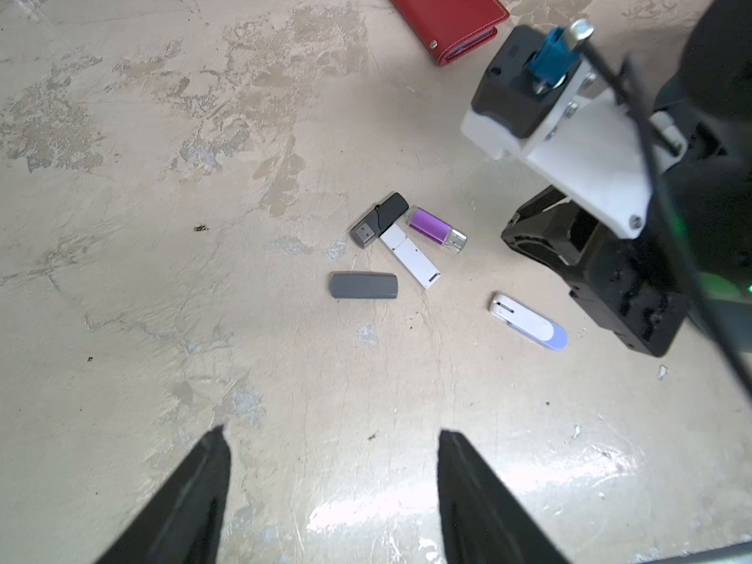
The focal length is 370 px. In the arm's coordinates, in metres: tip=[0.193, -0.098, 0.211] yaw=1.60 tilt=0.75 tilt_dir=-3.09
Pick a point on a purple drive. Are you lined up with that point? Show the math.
Purple drive: at (424, 222)
Going straight down, the gripper lands at: (345, 387)
Gap right in the picture: about 0.068 m
Gap up in the picture: about 0.123 m
Picture right, in the arm's axes = (cos(yaw), sin(yaw)) = (cos(1.60), sin(1.60)) = (-0.029, 1.000)
Picture up, in the arm's axes = (-sin(yaw), cos(yaw)) = (-1.000, -0.029)
Move = gap right * picture right + gap up * picture up = 0.068 * (-0.029, 1.000) + 0.123 * (-1.000, -0.029) = (-0.125, 0.064) m
Target = tip + move = (0.193, -0.098) + (-0.125, 0.064) = (0.068, -0.034) m
Length of the move = sqrt((-0.125)^2 + 0.064^2) = 0.140 m
Lined up (within 0.02 m)? 0.140 >= 0.02, so no
